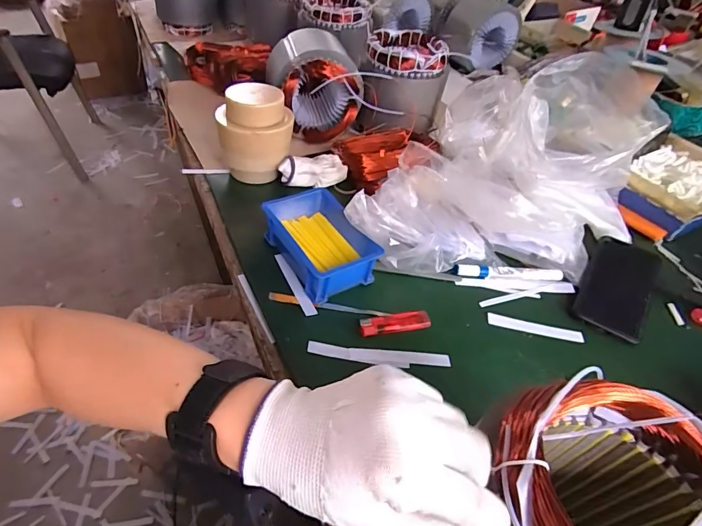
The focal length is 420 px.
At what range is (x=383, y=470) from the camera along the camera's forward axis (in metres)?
0.180

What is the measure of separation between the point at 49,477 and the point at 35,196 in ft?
4.344

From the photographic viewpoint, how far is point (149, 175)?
6.425ft

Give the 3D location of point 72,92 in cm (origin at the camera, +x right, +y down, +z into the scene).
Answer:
(-157.4, -96.5, 222.9)

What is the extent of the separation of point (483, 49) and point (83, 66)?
2.187 m

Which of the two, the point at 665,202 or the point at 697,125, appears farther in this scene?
the point at 697,125

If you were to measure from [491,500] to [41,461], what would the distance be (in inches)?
49.50

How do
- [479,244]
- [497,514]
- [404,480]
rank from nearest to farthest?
[404,480]
[497,514]
[479,244]

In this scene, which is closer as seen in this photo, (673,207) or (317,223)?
(317,223)

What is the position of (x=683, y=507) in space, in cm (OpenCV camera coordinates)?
(19.1, 14.2, 26.7)

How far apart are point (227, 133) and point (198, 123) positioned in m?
0.208

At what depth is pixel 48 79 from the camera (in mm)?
1629

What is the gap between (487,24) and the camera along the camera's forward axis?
43.04 inches

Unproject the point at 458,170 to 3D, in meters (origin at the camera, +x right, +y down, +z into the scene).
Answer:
(0.155, -0.137, 0.644)

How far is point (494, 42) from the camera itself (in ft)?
3.766

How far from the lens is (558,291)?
58.5 centimetres

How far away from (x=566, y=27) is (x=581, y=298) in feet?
4.044

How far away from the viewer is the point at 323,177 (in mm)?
661

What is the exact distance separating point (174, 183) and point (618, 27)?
1819 mm

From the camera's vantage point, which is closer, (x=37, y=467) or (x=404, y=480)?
(x=404, y=480)

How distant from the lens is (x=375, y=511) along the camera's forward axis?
0.196 meters

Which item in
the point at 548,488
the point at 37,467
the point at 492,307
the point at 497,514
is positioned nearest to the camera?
the point at 497,514

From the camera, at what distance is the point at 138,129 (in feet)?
7.356
